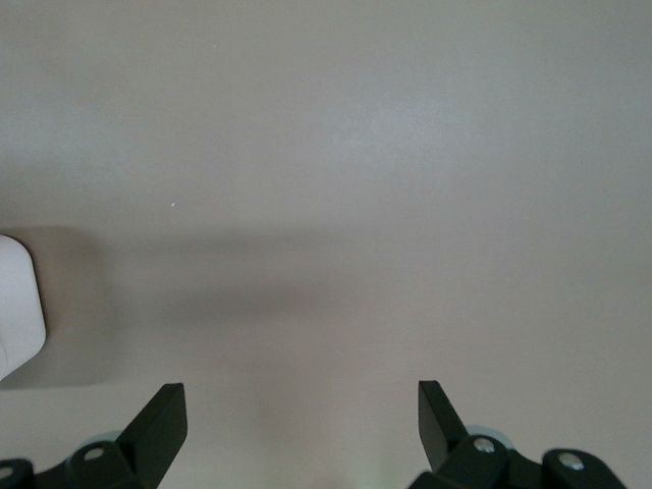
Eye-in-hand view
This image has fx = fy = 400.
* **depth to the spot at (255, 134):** 21 in
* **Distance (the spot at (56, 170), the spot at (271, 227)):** 13 in
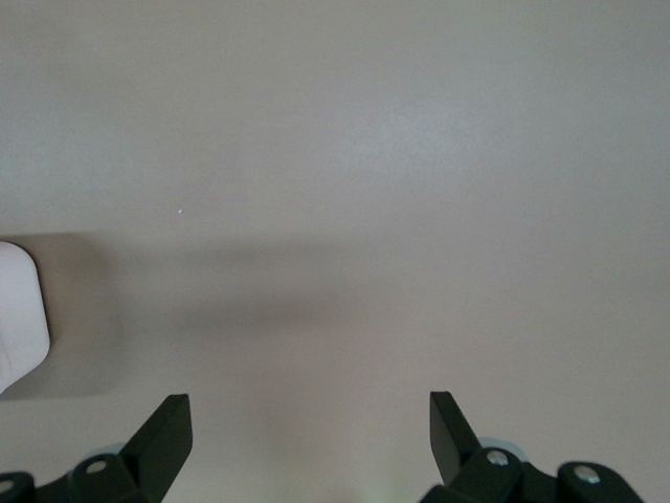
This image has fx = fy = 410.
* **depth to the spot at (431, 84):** 21 in
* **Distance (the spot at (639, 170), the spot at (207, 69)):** 23 in
